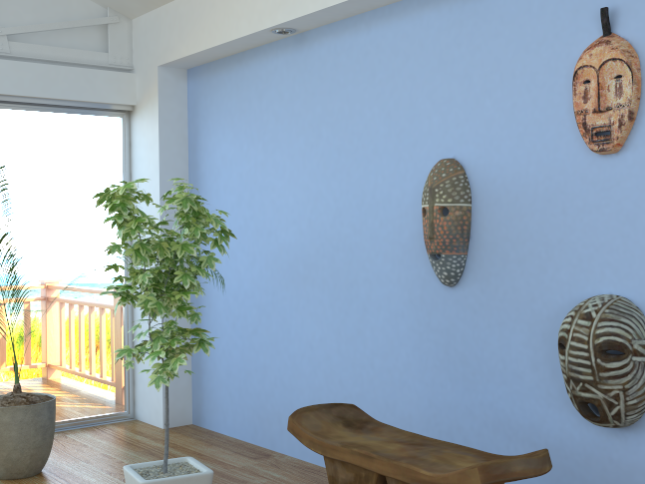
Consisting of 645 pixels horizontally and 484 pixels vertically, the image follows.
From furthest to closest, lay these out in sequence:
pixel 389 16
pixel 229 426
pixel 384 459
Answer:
pixel 229 426
pixel 389 16
pixel 384 459

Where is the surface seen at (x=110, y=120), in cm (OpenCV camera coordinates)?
(-135, -77, 564)

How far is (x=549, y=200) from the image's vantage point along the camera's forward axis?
3288 mm

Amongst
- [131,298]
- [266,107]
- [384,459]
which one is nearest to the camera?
[384,459]

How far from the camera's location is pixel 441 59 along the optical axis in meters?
3.73

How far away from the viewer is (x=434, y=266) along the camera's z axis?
12.1ft

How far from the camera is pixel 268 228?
4.80m

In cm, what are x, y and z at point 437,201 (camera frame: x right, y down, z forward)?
(47, -17, 362)

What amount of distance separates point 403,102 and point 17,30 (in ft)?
8.45

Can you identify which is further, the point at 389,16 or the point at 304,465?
the point at 304,465

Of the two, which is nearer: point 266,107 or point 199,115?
point 266,107

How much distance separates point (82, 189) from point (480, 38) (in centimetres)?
295

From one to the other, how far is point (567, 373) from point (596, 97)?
3.16 ft

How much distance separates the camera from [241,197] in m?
5.01

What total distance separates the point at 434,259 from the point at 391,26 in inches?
43.4

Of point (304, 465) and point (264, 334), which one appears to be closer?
point (304, 465)

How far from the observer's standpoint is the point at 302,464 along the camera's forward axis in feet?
14.8

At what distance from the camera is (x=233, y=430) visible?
512 cm

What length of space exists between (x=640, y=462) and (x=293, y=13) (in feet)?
8.31

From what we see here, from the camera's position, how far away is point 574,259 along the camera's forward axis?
3.21 m

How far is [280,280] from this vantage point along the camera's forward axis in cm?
472

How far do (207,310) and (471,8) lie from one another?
257 cm

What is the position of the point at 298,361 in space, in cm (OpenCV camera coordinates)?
(-12, 62, 460)
